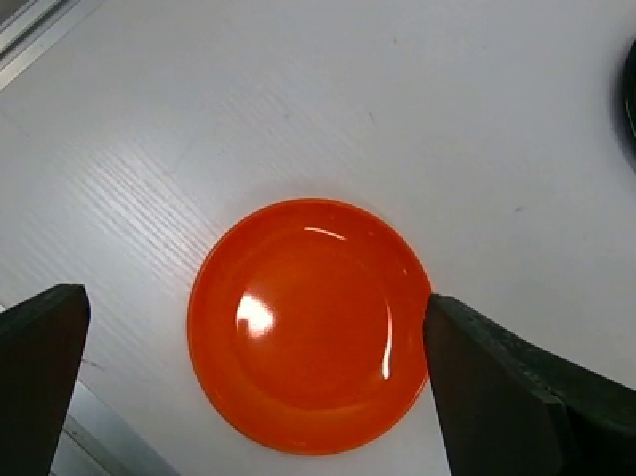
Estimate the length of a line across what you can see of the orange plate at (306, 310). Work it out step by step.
Physical size ≈ 14.9 cm
Opposite edges: (301, 452), (315, 200)
Size in the image = √((315 - 301)² + (452 - 200)²) = 252 px
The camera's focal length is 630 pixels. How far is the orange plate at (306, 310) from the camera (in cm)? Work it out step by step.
Distance = focal length · physical size / size in the image = 630 · 14.9 / 252 = 37.2 cm
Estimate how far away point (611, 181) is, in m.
0.43
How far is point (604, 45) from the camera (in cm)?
44.5
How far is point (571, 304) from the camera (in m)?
0.41
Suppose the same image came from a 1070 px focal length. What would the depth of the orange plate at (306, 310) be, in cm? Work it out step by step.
Distance = focal length · physical size / size in the image = 1070 · 14.9 / 252 = 63.3 cm
